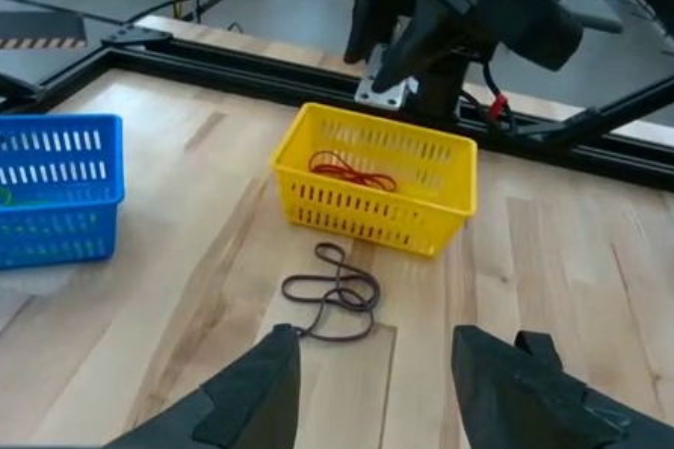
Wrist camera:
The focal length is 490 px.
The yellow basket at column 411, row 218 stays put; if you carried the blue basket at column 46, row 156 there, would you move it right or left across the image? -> right
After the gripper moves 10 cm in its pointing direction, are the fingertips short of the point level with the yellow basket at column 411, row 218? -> yep
